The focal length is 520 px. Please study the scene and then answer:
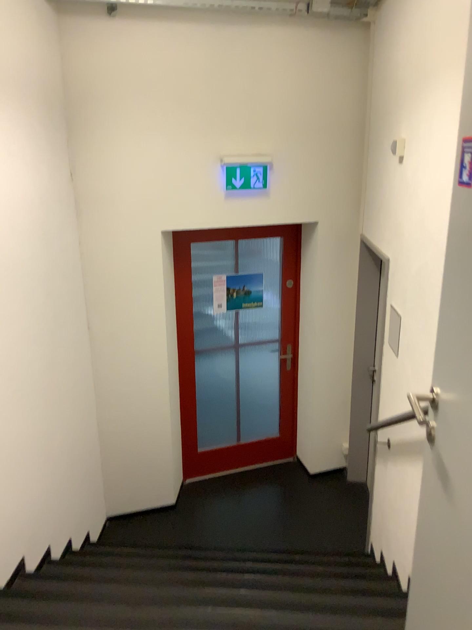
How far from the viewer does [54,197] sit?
2.85 m

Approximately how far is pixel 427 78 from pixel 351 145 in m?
1.60

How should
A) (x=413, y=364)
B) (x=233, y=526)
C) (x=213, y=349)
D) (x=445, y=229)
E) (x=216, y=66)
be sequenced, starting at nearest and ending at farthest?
1. (x=445, y=229)
2. (x=413, y=364)
3. (x=216, y=66)
4. (x=233, y=526)
5. (x=213, y=349)

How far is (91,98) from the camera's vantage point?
305cm

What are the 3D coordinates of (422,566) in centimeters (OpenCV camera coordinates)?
(42, 57, 116)

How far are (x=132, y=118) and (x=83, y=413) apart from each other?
188cm

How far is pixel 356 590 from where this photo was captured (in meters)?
2.36

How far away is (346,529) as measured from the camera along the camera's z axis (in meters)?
3.63

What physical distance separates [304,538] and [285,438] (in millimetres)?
1052

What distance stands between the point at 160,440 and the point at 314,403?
124 cm

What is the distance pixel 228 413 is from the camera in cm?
432

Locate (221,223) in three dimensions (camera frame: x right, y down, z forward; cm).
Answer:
(-9, -57, 350)

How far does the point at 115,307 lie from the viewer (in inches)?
135

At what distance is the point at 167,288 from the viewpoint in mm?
3781

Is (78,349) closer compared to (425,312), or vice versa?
(425,312)

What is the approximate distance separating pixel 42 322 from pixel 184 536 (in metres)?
1.86

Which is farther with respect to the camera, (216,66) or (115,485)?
(115,485)

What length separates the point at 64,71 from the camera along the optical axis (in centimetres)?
295

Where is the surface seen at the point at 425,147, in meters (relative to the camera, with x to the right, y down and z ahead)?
(0.77, -0.65, 2.10)

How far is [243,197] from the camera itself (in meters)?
3.52

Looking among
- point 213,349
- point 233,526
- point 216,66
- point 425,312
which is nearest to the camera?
point 425,312

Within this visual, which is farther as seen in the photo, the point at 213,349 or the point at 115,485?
the point at 213,349

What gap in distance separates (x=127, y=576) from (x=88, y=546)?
3.02ft
